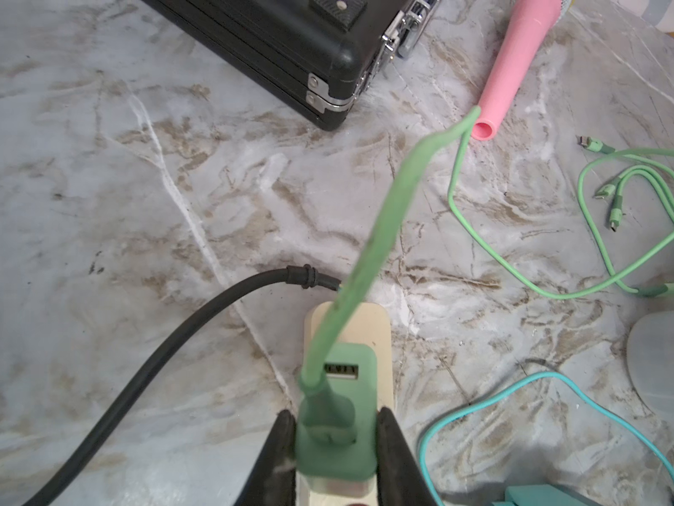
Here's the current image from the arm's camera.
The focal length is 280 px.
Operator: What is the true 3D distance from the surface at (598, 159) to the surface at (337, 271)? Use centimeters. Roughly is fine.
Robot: 28 cm
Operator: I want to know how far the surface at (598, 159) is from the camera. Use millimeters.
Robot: 271 mm
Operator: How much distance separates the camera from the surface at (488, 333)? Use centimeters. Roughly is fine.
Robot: 20 cm
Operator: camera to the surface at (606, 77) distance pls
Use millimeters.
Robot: 303 mm
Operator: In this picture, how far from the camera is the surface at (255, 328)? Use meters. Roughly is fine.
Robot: 0.17 m
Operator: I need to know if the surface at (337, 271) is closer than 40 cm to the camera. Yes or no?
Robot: yes
